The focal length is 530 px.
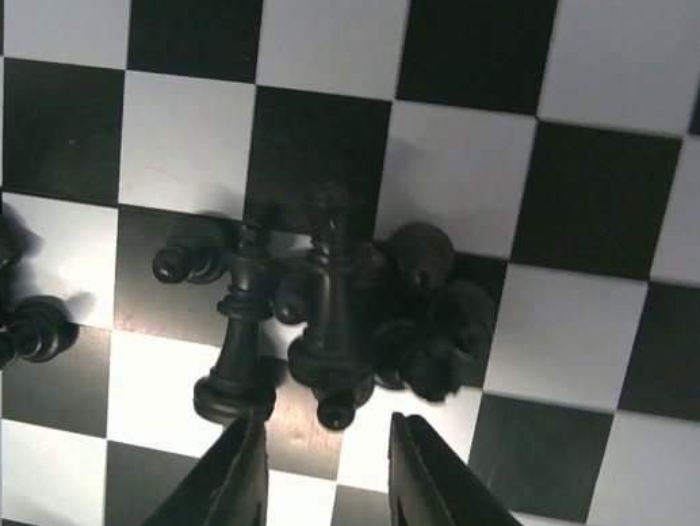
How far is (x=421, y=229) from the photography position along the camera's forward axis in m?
0.121

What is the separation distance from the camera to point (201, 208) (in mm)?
126

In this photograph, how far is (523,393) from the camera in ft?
0.428

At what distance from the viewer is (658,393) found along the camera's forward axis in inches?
5.08

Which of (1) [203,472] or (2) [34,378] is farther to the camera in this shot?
(2) [34,378]

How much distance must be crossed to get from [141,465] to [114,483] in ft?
0.034

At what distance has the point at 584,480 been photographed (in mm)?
134

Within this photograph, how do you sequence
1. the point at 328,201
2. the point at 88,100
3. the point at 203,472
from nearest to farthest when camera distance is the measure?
the point at 203,472
the point at 328,201
the point at 88,100

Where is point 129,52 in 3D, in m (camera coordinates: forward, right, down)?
(0.120, -0.052, -0.049)

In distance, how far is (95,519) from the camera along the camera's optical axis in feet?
0.473

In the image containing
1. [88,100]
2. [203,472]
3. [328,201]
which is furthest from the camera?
[88,100]

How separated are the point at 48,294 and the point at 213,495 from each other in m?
0.095

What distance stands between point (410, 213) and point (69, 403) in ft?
0.338

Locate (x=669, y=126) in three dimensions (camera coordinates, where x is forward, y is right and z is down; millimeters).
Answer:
(118, 69, -29)

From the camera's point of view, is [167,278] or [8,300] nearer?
[167,278]

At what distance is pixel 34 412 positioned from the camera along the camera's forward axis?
5.46 inches

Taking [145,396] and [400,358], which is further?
[145,396]

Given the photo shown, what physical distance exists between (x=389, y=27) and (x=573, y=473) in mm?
115

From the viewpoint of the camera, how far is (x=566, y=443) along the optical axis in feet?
0.435

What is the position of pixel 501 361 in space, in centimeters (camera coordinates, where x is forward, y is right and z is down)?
(12.9, 3.6, 2.3)

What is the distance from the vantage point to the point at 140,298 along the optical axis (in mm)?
131
